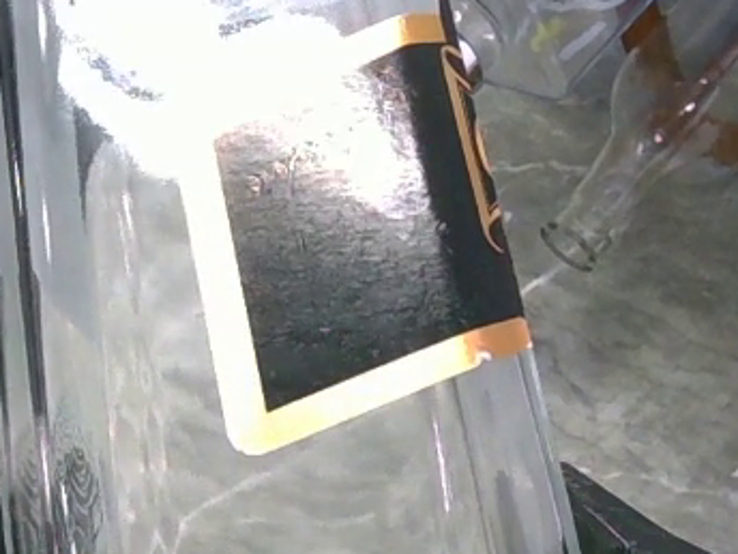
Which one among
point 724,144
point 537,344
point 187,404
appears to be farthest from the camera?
point 537,344

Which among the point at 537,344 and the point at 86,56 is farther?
the point at 537,344

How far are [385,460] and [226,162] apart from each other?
38 millimetres

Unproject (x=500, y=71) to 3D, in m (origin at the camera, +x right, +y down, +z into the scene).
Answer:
(0.042, -0.065, 0.308)

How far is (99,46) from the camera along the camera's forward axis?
111mm

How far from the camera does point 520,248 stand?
44.7cm

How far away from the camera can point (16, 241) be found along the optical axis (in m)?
0.109

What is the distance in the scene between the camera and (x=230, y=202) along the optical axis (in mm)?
105

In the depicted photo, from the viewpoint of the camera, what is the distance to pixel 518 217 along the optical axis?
45.0cm

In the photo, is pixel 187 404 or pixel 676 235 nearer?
pixel 187 404

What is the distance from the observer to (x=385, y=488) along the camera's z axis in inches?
3.95

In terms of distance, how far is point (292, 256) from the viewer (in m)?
0.104

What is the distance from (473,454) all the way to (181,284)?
0.123 feet

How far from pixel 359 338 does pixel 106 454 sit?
0.103 feet

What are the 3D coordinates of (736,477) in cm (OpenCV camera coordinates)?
(17.1, 9.4, 43.0)

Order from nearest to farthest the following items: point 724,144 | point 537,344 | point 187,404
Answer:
point 187,404, point 724,144, point 537,344

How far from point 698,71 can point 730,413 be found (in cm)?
16.0

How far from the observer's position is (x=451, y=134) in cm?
11.0

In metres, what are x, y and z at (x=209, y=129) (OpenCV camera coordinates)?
(-0.018, -0.016, 0.107)

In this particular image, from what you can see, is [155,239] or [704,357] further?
[704,357]

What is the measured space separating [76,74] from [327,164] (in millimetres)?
32

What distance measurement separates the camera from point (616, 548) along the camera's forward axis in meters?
0.101
